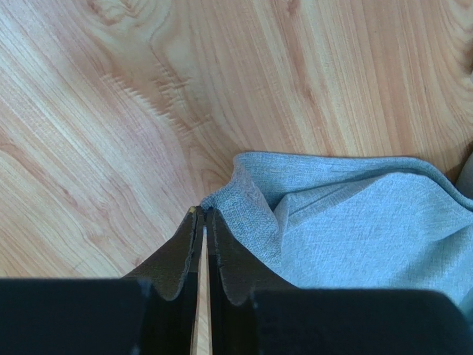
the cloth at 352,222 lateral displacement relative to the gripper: 11.6 centimeters right
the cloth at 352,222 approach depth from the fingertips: 6.5 centimeters
